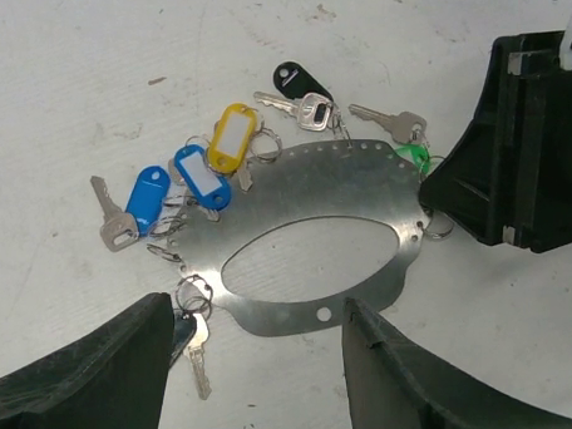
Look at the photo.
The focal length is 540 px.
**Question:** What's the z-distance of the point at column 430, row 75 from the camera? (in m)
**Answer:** Roughly 0.379 m

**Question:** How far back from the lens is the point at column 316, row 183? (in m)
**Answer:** Roughly 0.359 m

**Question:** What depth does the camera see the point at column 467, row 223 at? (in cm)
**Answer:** Roughly 30.0 cm

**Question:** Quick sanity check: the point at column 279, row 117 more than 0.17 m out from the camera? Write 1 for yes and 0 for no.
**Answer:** 1

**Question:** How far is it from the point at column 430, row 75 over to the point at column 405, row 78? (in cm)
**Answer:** Roughly 1.7 cm

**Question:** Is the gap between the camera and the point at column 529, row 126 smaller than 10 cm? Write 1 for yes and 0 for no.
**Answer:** 0

